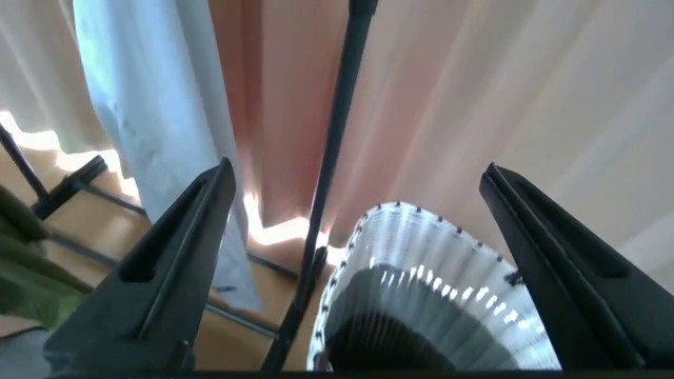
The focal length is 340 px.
(1) What's the camera depth reading for the spot at pixel 650,286? Reply in plain English.
Solution: Looks like 9.2 cm.
(2) Give an estimate of the distance between the spot at pixel 532,27 and the spot at pixel 36,59. Reply in plain English.
Solution: It's about 93.4 cm.
(3) Which would the camera see as farther away: the spot at pixel 416,146 or the spot at pixel 314,55? Reply in plain English.
Solution: It's the spot at pixel 416,146.
(4) For this image, determine the depth of the spot at pixel 640,171. Reply in plain English.
Solution: Around 54.3 cm.
(5) In this photo, does the spot at pixel 36,59 lie less than 50 cm from the point the shot was taken from? (Y/N)
Solution: N.
